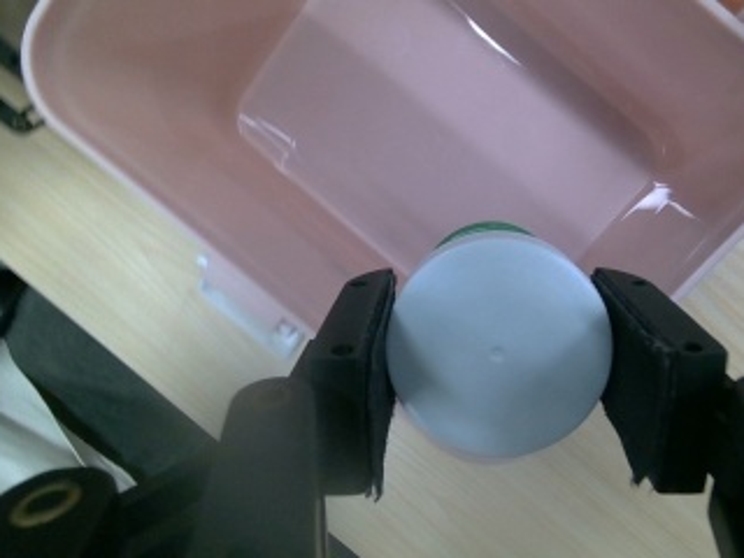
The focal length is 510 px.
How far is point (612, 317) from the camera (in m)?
0.090
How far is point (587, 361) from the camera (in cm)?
8.8
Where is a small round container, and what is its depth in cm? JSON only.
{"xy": [498, 333], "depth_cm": 8.7}
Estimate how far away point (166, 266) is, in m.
0.309
